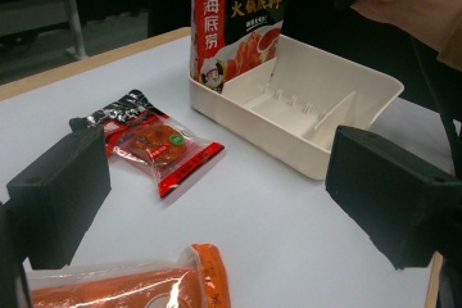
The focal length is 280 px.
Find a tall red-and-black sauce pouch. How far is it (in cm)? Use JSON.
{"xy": [235, 25], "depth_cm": 34.0}
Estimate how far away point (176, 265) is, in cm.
23.2
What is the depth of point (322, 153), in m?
0.281
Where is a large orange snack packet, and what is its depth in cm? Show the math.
Position in the image: (188, 285)
Opposite edges: (57, 275), (225, 275)
Apparent size = 225 - 57 = 168 px
Real size ≈ 13.3 cm
Depth = focal length × real size / apparent size = 280 × 13.3 / 168 = 22.2 cm
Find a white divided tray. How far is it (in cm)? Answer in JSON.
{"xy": [308, 93], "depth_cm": 40.3}
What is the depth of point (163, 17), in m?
1.465
